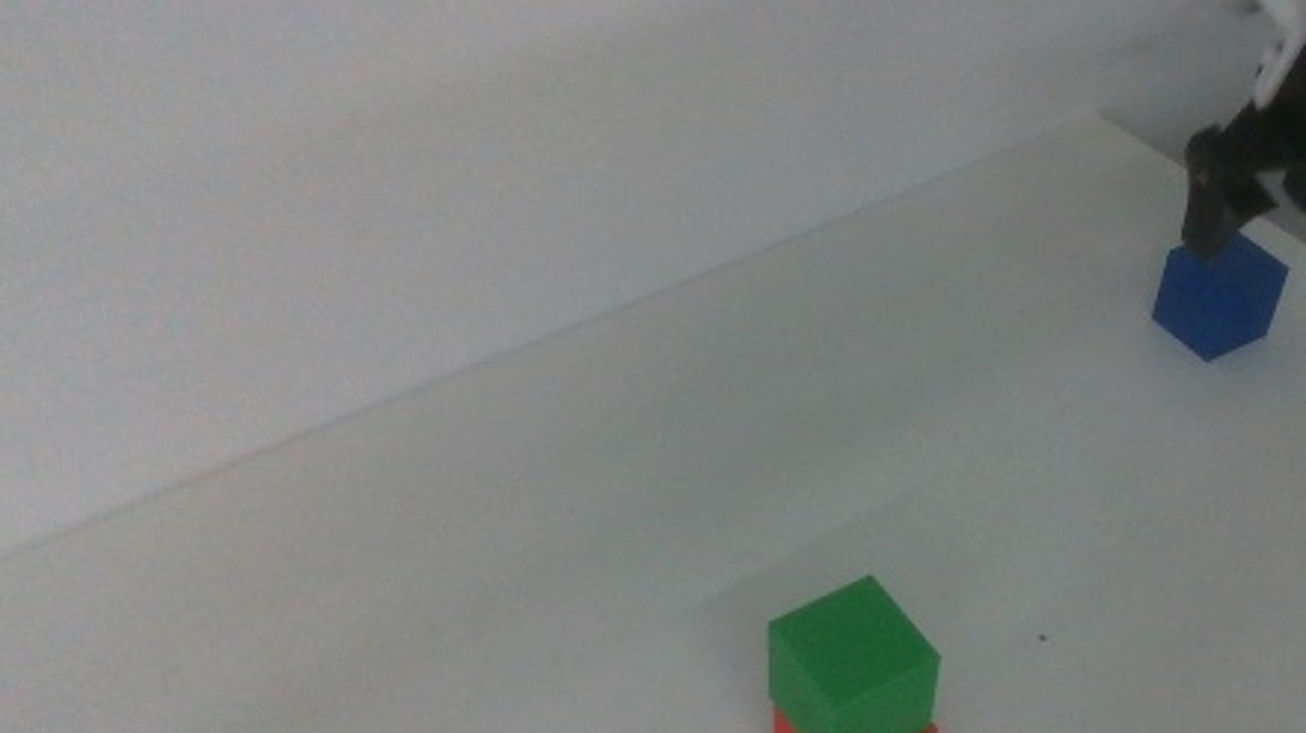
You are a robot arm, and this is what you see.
Say the green cube at (850, 654) is blown rightward. Does it drift toward the edge or the middle of the image?
Answer:
the edge
To start with the leftmost of the two items in the image, which should the arm pick up, the blue cube at (1221, 292) or the green cube at (850, 654)?
Answer:
the green cube
Considering only the green cube at (850, 654) and the blue cube at (1221, 292), is the green cube at (850, 654) in the foreground or the background?
Answer:
the foreground
For someone facing the lens head-on, which arm, left or right, would have to reach across their body to touch the blue cube at (1221, 292)?
Answer:
right
